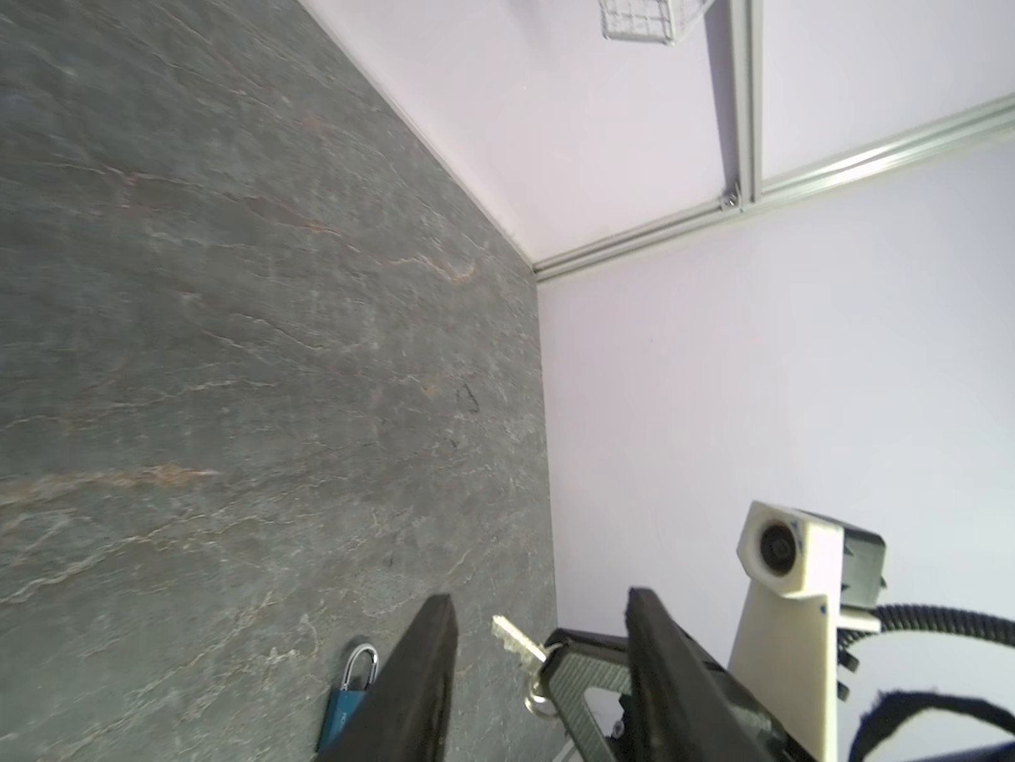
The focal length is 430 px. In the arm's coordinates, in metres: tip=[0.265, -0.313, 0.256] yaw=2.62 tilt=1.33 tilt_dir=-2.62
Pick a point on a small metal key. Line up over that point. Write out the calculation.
Small metal key: pixel (514, 639)
Where the gripper would land: (20, 639)
Error right in the picture ≈ 0.057 m
Error up in the picture ≈ -0.002 m
Picture right, in the arm's axes = (cos(yaw), sin(yaw)) = (cos(2.62), sin(2.62)) = (-0.867, 0.498)
Picture up, in the arm's axes = (-sin(yaw), cos(yaw)) = (-0.498, -0.867)
Move = error right * picture right + error up * picture up = 0.057 * (-0.867, 0.498) + (-0.002) * (-0.498, -0.867) = (-0.048, 0.030) m
New position = tip + move = (0.265, -0.313) + (-0.048, 0.030) = (0.217, -0.283) m
Length of the move = sqrt((-0.048)^2 + 0.030^2) = 0.057 m
Lined up already (within 0.02 m)? 0.057 >= 0.02, so no
